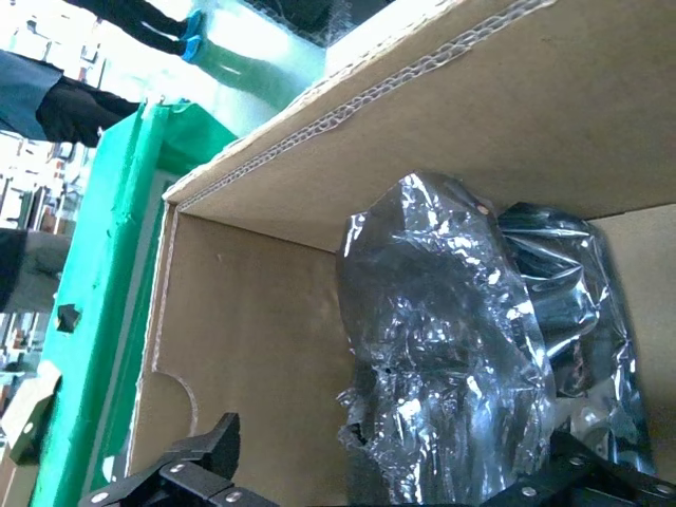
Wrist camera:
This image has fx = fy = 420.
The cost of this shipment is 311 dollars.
How far does the packaging at pixel (454, 350) lie from the point of view of this shot? In m, please.
About 0.178 m.
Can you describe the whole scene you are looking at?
I'm looking down into an open cardboard box holding shiny, dark, crinkled plastic packages, with black gripper parts at the bottom edge. Beside the box is a bright green object with a pale stripe. People's legs and a cluttered, brightly lit room can be seen in the background, which appears turned on its side.
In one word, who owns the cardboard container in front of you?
Unknown
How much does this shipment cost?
311 dollars
quick check: point (466, 29) or point (295, 406) closer to cam?
Point (466, 29).
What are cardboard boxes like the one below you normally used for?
Storing and shipping items
